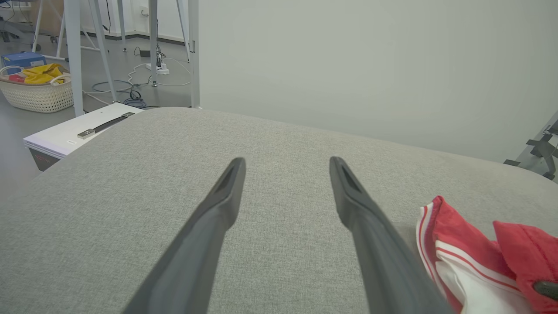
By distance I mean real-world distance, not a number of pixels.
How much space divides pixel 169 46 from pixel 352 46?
101.17 inches

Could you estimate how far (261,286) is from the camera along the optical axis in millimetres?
192

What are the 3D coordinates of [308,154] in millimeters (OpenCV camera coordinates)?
(53, 9, 373)

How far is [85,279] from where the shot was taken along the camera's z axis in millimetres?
171

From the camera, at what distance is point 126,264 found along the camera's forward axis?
7.33 inches

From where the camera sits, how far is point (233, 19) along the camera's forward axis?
59.6 cm

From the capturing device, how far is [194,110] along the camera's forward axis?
482 millimetres

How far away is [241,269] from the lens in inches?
7.87

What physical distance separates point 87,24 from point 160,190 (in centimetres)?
273.5

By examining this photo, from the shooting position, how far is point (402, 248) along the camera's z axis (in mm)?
61

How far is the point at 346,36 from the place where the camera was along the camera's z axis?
588 millimetres

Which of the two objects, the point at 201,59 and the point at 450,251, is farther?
the point at 201,59

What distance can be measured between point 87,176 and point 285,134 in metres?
0.31

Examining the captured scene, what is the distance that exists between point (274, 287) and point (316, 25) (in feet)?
2.04

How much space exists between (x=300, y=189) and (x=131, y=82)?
170.4 centimetres

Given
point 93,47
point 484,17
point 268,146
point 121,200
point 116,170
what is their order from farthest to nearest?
point 93,47, point 484,17, point 268,146, point 116,170, point 121,200

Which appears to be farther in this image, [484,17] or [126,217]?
[484,17]

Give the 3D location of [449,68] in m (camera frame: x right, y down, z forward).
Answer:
(0.496, -0.234, 0.599)

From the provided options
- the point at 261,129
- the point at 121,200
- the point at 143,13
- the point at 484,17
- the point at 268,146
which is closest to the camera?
the point at 121,200

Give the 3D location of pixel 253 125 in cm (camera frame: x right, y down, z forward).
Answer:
(-5.3, -4.9, 44.1)

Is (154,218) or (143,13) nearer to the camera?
(154,218)

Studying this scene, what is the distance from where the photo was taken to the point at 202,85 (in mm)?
712

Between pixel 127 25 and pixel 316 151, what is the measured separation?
297.7 centimetres
